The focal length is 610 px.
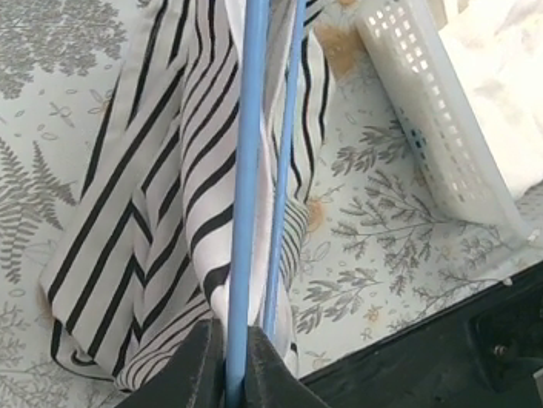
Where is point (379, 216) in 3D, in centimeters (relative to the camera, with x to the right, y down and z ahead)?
(8.9, 1.1, 50.8)

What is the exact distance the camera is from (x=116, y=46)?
1.426ft

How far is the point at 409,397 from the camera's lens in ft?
1.593

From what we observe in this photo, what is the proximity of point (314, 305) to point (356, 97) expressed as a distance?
179 mm

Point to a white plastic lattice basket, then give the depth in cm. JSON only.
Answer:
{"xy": [433, 122], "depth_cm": 47.8}

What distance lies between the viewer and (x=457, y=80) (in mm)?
426

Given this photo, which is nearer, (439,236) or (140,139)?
(140,139)

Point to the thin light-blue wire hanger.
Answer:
[251,122]

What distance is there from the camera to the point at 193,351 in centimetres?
11.6

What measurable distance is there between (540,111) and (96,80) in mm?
376

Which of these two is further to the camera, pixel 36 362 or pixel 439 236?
pixel 439 236

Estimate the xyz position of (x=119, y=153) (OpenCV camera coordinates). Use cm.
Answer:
(-10.4, -3.4, 41.0)

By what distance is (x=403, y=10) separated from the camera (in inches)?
17.72

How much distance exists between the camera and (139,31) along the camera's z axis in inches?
17.48

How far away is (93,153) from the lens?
0.410 metres

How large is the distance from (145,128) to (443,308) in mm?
293

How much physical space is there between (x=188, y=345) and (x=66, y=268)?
287 millimetres

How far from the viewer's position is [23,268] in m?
0.375

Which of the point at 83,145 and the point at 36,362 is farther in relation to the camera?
the point at 83,145
